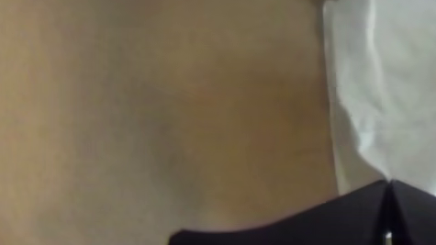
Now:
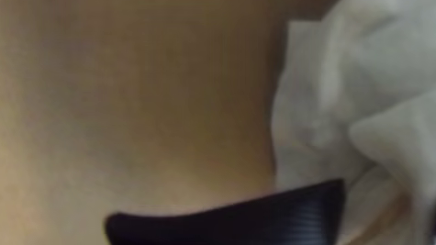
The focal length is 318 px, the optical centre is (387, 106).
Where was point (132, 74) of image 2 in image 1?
[205, 24]
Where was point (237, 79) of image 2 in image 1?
[281, 36]
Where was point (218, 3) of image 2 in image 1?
out of view
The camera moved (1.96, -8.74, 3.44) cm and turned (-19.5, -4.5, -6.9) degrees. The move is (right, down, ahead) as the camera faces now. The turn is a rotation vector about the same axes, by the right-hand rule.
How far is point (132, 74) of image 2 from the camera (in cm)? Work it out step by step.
Same point in image 1: (205, 24)
Lens distortion: too large to triangulate
Depth by eye ≈ 9.0 cm
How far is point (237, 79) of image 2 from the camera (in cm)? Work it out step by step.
Same point in image 1: (281, 36)
Lens distortion: too large to triangulate
Depth by eye ≈ 11.1 cm
